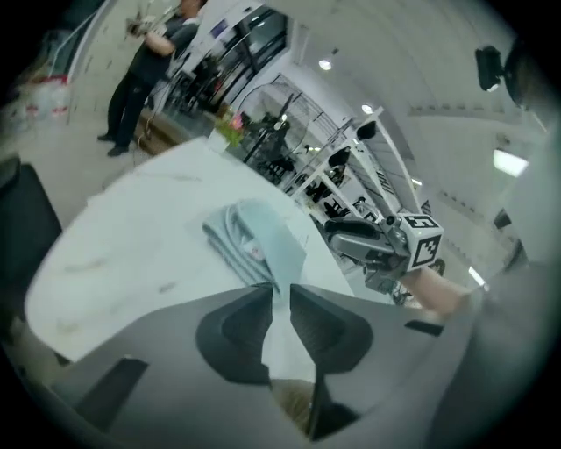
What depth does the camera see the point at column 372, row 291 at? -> 1.26 m.
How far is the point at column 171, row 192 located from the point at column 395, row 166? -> 2.14 m.
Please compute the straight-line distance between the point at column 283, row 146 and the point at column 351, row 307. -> 1.54 m.
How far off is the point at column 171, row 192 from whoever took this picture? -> 0.20 m.
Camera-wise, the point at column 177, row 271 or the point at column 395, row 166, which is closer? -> The point at column 177, row 271.
